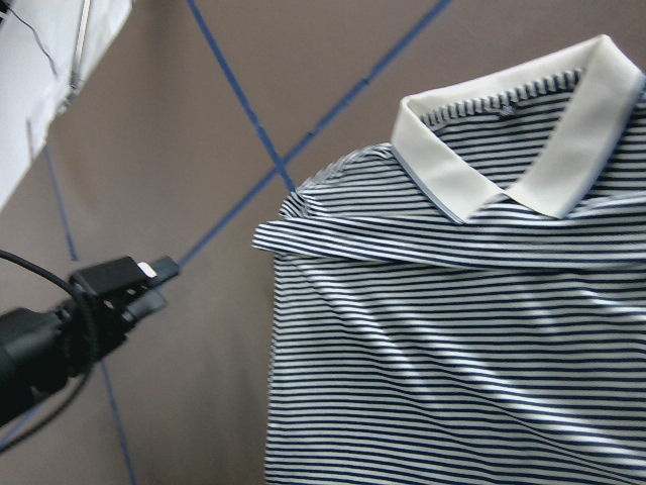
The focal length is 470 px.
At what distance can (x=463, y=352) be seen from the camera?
373 millimetres

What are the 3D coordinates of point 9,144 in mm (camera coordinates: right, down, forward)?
(-822, -251, 1214)

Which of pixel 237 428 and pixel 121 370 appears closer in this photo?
pixel 237 428

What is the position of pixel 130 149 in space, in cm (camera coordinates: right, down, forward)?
(-28.2, -13.4, 68.1)

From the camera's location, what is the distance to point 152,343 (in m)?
0.607

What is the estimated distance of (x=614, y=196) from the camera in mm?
327

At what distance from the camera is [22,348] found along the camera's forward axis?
0.338m

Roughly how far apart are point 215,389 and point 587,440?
1.228ft

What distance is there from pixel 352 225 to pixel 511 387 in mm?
189

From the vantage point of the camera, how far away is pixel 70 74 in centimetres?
102.4

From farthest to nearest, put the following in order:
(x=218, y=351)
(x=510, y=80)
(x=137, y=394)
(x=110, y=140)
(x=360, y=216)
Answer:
(x=110, y=140), (x=137, y=394), (x=218, y=351), (x=360, y=216), (x=510, y=80)

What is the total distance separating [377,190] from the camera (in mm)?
433

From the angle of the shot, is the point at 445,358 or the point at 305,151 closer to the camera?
the point at 445,358

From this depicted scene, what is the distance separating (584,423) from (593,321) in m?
0.070

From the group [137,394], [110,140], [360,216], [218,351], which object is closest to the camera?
[360,216]

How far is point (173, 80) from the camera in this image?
639mm

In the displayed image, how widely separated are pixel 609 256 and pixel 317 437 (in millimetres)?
291

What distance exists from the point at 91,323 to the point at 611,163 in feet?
1.319

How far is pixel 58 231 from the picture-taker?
0.782 m

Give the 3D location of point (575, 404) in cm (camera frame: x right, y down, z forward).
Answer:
(17.6, 11.5, 32.6)

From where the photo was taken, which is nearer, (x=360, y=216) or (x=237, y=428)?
(x=360, y=216)

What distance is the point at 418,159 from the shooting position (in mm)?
404

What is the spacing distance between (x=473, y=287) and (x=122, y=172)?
0.539 metres
